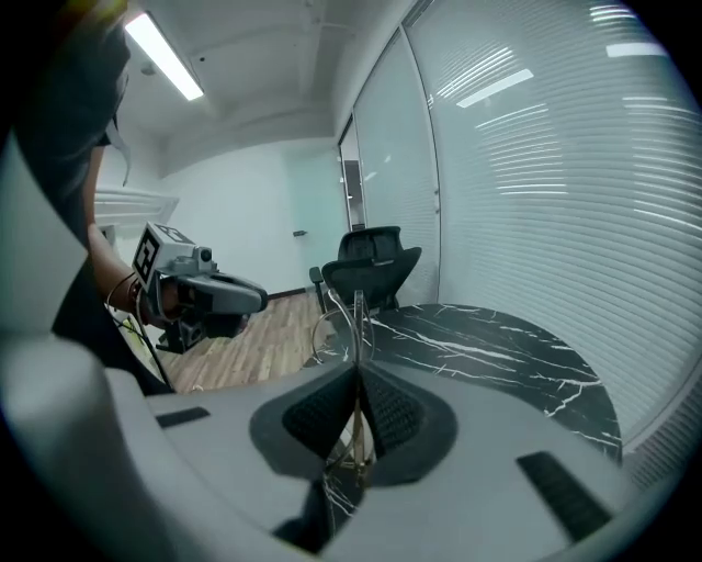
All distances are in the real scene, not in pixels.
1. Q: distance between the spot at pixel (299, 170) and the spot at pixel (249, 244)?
Roughly 1.37 metres.
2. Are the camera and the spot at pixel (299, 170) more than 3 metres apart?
No
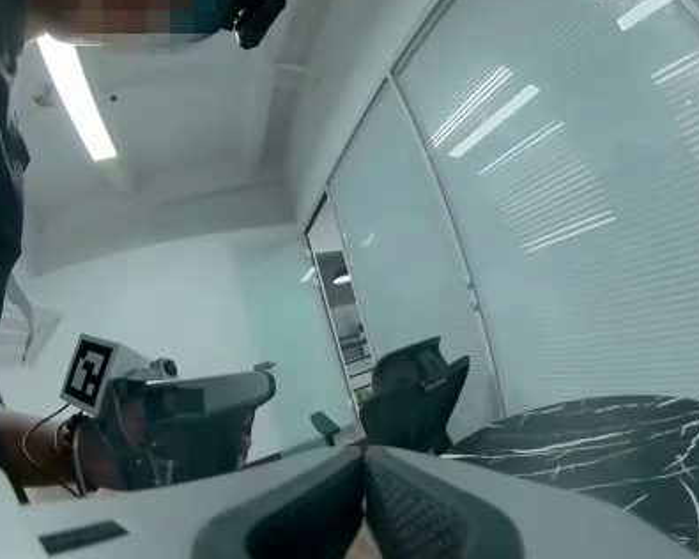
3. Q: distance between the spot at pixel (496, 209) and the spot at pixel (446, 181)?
Roughly 0.28 metres.
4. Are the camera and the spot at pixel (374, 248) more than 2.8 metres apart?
No
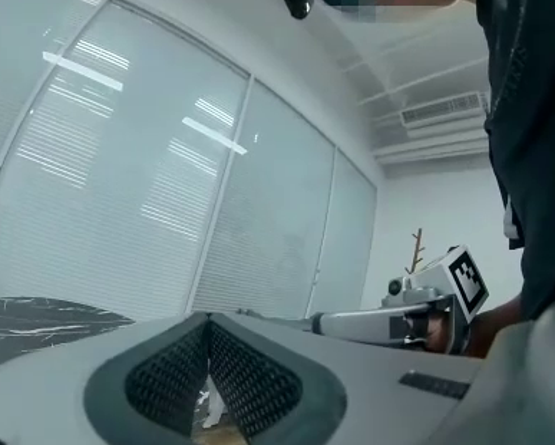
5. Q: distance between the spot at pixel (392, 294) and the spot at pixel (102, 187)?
Roughly 1.01 metres.
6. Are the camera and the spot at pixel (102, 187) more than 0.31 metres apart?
Yes
